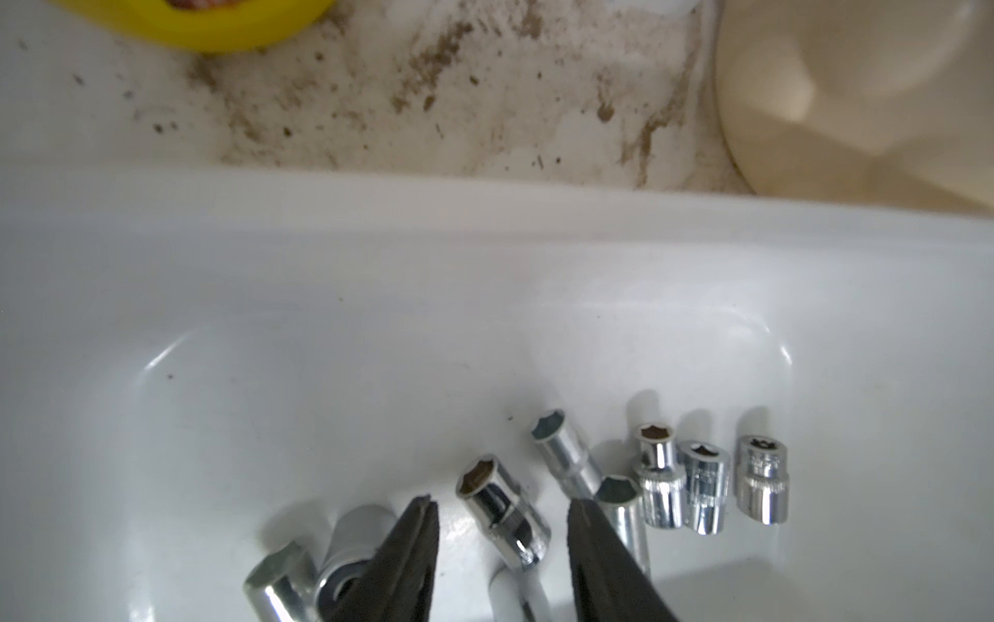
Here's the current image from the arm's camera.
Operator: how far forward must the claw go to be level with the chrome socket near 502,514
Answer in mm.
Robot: 5
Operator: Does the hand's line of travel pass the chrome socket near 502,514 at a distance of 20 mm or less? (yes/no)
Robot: yes
